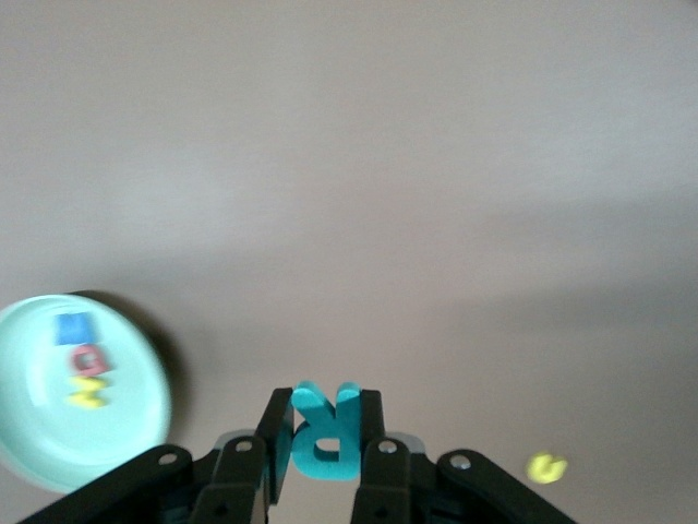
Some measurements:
If I'm looking through this camera, how far away is the teal letter located at (324, 435)?
[A] 3.9 centimeters
[B] 14.7 centimeters
[C] 7.5 centimeters
[B]
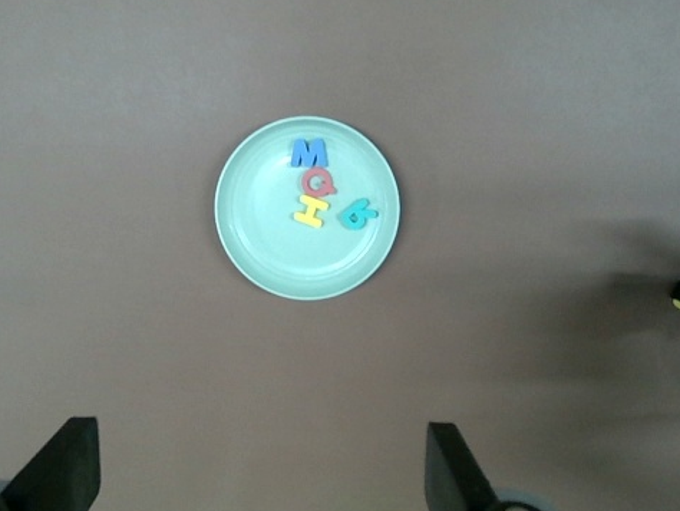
If I'm looking through this camera, how far away is the mint green plate located at (266, 247)?
[A] 127.4 centimeters
[B] 62.9 centimeters
[B]
